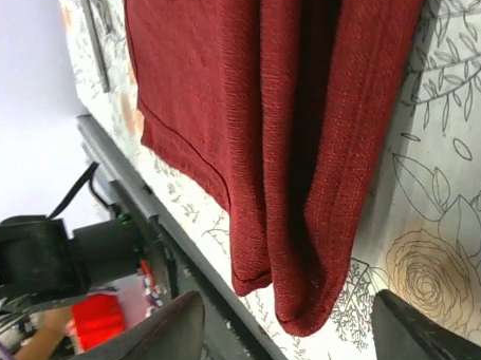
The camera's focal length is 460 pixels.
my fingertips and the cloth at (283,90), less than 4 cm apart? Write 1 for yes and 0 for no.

0

